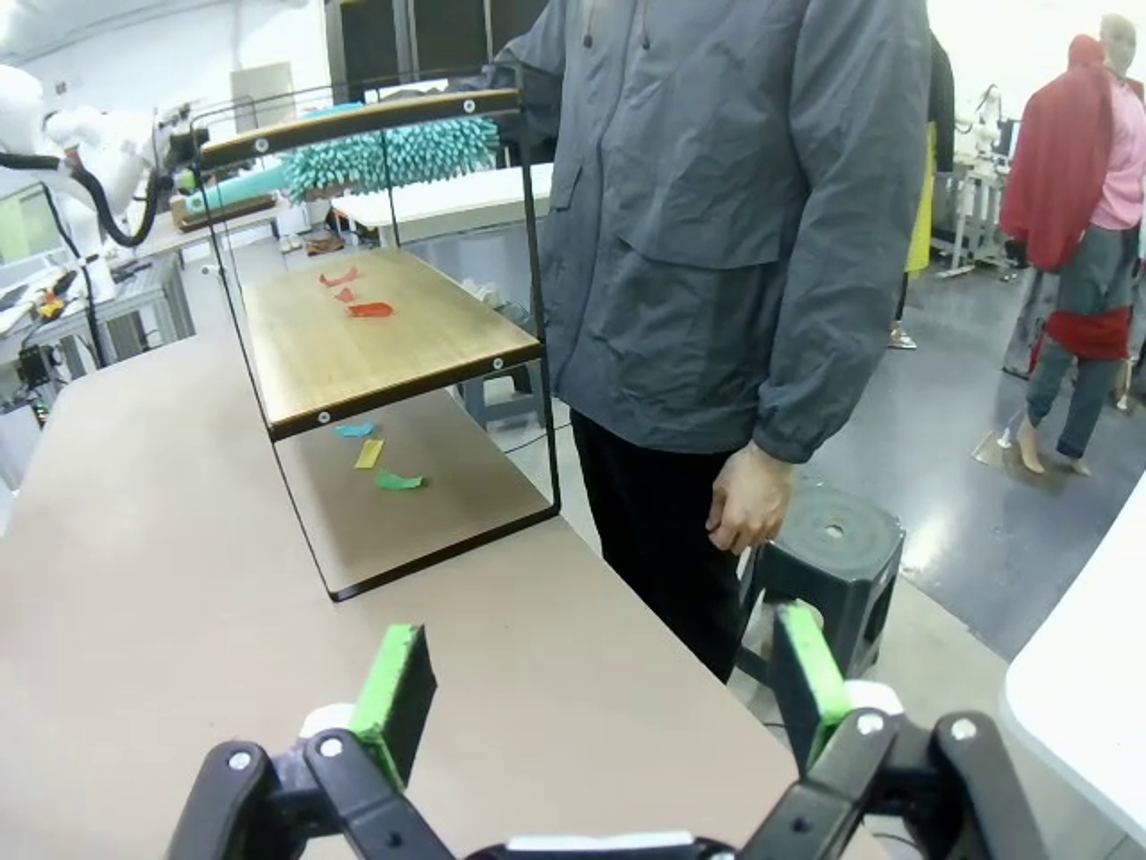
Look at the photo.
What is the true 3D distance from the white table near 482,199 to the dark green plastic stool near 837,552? 1.373 meters
